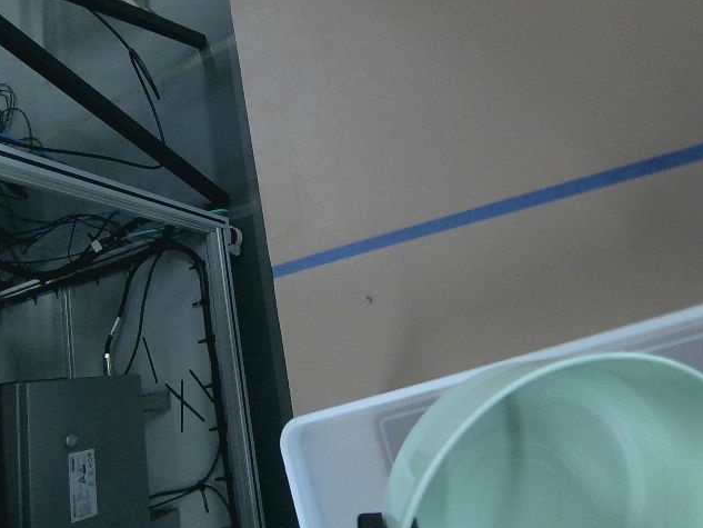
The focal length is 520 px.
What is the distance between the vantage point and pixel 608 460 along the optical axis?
0.20 m

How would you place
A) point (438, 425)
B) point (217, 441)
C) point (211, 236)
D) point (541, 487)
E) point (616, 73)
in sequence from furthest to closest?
point (211, 236), point (217, 441), point (616, 73), point (541, 487), point (438, 425)

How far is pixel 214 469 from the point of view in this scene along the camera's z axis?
126.3 centimetres

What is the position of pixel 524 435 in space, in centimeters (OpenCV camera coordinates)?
(7.0, 6.9, 20.8)

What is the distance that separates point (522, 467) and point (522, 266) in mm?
155

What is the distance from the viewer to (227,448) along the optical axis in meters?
1.25

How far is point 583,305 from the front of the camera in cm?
31.6

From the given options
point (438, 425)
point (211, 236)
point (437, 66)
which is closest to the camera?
point (438, 425)

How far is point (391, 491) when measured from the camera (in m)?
0.17

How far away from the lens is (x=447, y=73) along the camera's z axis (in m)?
0.37

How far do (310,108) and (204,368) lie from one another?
103.8 cm

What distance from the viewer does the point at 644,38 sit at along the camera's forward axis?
32.1 centimetres

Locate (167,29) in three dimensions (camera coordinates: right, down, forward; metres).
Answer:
(-0.529, -0.672, 1.483)

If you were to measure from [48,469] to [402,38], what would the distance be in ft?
3.44

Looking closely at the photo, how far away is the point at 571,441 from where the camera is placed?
0.675 feet

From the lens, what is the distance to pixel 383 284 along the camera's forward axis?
1.222 feet

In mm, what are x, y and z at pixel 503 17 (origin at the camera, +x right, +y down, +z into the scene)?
(106, -172, 360)

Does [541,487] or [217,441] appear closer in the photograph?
[541,487]

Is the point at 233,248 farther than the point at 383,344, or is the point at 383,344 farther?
the point at 233,248

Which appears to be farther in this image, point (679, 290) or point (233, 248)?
point (233, 248)

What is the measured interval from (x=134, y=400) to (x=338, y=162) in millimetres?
1074

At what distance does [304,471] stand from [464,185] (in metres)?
0.21

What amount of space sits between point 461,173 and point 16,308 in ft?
5.73
